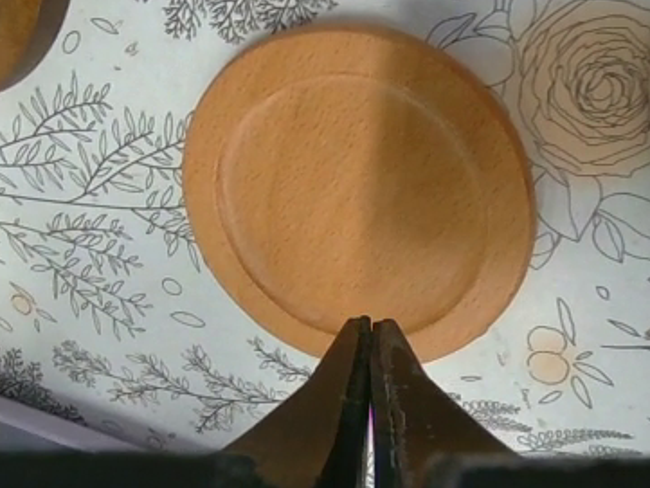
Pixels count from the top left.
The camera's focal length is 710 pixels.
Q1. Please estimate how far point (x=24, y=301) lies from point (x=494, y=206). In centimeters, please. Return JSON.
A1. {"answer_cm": 16.2}

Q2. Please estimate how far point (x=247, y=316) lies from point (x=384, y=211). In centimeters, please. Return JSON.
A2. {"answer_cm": 6.0}

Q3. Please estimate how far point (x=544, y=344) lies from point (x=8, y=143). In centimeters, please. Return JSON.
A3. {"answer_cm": 16.2}

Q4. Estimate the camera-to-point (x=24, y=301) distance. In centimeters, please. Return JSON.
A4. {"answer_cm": 23.9}

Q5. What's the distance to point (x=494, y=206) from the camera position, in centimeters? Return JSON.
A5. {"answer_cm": 15.7}

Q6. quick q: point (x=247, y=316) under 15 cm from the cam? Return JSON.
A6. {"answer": false}

